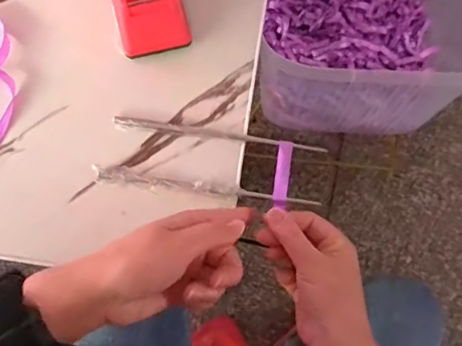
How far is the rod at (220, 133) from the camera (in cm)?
39.1
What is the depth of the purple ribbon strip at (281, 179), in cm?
37.6
